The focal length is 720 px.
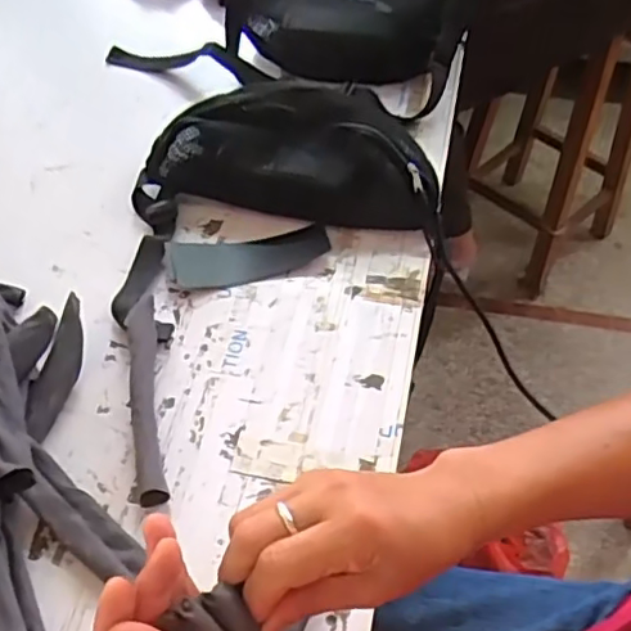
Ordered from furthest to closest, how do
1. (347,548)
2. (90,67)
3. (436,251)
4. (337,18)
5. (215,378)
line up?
1. (90,67)
2. (337,18)
3. (436,251)
4. (215,378)
5. (347,548)

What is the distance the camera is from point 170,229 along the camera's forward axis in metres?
0.71

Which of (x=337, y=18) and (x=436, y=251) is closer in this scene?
(x=436, y=251)

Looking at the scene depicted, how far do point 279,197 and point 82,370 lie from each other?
0.827ft

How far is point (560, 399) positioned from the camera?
1468 millimetres

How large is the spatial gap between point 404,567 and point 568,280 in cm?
149.0

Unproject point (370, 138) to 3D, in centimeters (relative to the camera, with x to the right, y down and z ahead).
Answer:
(5.0, -16.0, 69.0)

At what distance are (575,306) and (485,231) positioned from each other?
26.2 centimetres

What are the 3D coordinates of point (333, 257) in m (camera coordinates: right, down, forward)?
(0.016, -0.053, 0.697)

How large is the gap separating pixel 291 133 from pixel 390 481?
0.45m

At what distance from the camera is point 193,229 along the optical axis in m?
0.73

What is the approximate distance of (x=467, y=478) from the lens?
0.37m

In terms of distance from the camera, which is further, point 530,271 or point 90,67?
point 530,271

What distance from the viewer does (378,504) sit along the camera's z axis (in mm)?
329

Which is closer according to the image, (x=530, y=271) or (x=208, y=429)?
(x=208, y=429)

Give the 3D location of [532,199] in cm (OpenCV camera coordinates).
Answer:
(56.1, -29.3, 194.9)

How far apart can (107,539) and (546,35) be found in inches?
35.12

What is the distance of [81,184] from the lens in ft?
2.53

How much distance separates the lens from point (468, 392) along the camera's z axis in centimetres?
151.5

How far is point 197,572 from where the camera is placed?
519 mm

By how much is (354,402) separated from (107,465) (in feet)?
0.68

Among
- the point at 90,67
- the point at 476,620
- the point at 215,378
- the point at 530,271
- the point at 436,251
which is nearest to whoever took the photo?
the point at 476,620

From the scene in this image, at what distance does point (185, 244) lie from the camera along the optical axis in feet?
2.32
